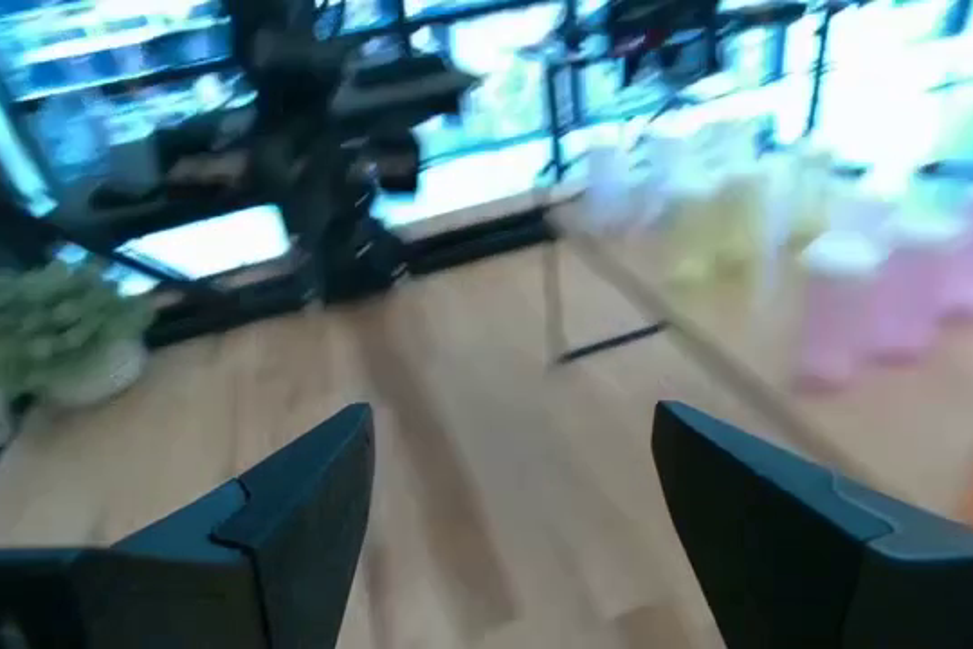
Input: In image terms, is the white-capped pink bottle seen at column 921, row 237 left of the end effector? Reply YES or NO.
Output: NO
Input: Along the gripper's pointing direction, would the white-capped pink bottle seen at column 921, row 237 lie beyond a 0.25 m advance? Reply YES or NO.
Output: NO
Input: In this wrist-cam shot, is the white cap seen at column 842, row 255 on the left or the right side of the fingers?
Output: right
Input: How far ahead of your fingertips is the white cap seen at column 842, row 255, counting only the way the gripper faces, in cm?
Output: 12.1 cm
